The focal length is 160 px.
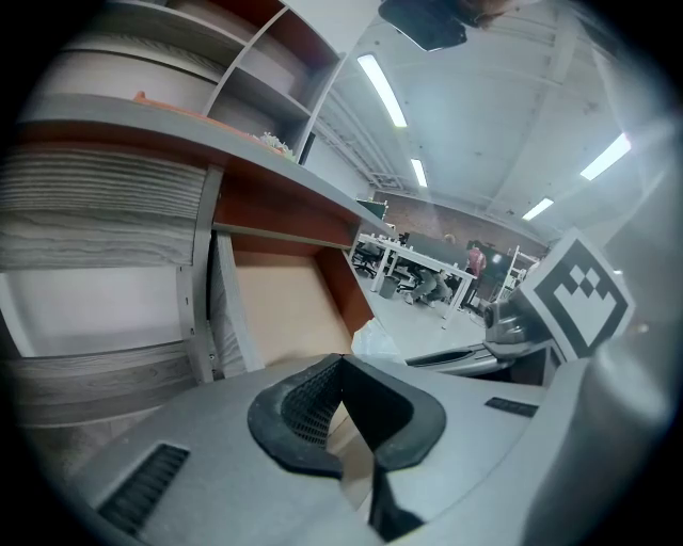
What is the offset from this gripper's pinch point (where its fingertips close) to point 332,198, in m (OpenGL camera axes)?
(-0.015, 0.116, -0.018)

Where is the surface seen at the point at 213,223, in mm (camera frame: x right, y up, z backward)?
(-93, 37, -98)

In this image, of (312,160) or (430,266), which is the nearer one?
(430,266)

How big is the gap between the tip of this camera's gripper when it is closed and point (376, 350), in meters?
0.03

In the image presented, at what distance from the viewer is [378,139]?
2.77 metres

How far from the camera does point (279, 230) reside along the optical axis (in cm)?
14.9

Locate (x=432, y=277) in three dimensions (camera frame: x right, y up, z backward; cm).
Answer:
(145.2, -6.7, -233.7)

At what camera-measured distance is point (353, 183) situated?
14.663 feet

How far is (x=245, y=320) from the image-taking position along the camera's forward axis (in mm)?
95

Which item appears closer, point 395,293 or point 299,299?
point 299,299

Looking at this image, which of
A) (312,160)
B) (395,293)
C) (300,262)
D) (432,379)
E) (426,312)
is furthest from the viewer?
(312,160)

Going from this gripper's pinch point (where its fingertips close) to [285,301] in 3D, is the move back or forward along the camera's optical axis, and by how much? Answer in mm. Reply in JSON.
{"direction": "forward", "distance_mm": 90}

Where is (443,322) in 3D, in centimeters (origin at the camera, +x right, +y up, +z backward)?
(154.6, -74.0, -213.0)

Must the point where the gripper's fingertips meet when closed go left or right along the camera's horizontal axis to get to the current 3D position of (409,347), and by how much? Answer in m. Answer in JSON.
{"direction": "right", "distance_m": 0.615}

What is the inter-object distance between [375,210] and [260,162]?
102.84 inches

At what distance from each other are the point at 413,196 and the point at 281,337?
217.14 inches

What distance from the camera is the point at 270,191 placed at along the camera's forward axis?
0.456 feet

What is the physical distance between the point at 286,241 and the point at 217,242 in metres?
0.11

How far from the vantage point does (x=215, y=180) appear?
85 mm

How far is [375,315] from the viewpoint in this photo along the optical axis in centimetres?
23.2

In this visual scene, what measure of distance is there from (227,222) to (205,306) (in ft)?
0.24

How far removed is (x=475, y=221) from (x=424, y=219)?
149.2cm

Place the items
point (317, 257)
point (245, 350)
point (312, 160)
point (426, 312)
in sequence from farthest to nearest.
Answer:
point (312, 160), point (426, 312), point (317, 257), point (245, 350)

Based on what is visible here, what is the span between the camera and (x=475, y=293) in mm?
3702

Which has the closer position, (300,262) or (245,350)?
(245,350)

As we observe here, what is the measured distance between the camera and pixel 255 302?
0.17m

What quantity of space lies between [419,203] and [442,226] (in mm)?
993
